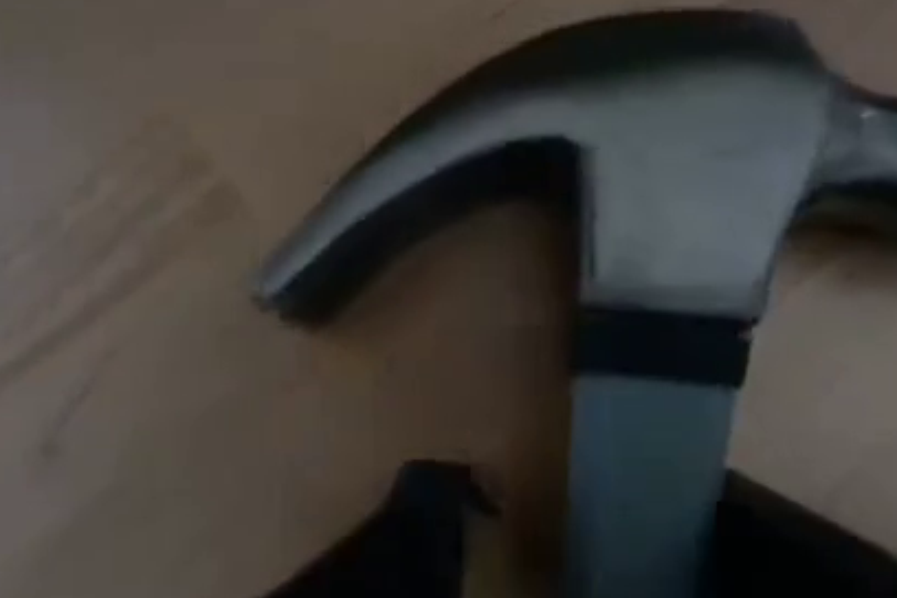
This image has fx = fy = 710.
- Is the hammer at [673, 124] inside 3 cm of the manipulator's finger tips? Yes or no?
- No
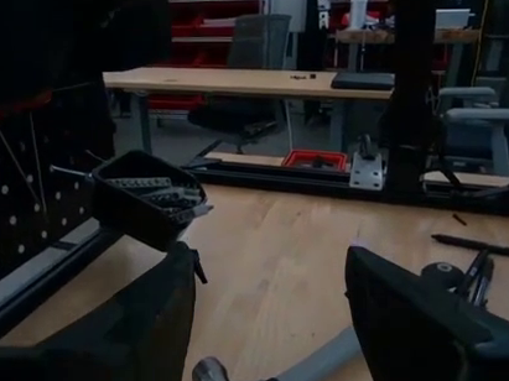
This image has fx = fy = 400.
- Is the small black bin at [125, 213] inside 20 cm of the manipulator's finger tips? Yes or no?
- No
